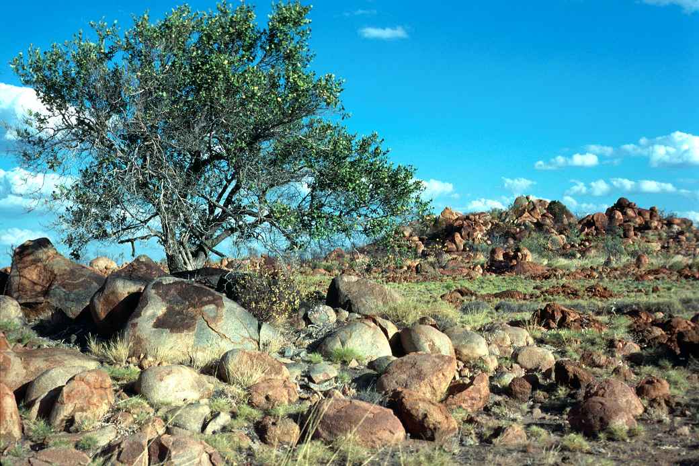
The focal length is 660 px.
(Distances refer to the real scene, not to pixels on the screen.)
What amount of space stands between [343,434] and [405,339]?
414 centimetres

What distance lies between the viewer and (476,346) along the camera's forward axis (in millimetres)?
11055

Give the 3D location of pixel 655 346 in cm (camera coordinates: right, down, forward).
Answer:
(549, 204, 1182)

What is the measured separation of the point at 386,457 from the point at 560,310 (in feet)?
27.6

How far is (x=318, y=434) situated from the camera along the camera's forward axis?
23.7 feet

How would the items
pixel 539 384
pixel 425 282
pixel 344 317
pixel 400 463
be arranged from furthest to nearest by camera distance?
pixel 425 282, pixel 344 317, pixel 539 384, pixel 400 463

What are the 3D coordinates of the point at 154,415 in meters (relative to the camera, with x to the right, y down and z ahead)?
(-2.27, 2.13, 7.70)

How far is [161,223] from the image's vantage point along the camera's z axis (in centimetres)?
1367

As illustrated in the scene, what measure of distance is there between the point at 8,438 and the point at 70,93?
8686mm

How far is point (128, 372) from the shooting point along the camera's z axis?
9.13 meters

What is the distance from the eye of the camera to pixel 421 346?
10734 millimetres

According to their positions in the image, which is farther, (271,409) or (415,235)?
(415,235)

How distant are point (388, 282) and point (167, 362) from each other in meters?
14.8

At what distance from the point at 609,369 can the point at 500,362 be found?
1.76 metres

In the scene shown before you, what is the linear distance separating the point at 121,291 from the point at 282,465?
6.75 metres

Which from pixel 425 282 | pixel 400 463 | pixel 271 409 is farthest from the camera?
pixel 425 282

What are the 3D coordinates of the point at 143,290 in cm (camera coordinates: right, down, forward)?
(-345, 97, 1102)

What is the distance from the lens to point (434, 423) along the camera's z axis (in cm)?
741

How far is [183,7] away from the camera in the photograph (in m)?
14.3

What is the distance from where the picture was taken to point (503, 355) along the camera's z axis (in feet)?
37.7

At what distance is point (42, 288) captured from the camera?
44.2 ft

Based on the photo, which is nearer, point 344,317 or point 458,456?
point 458,456

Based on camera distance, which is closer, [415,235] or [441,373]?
[441,373]
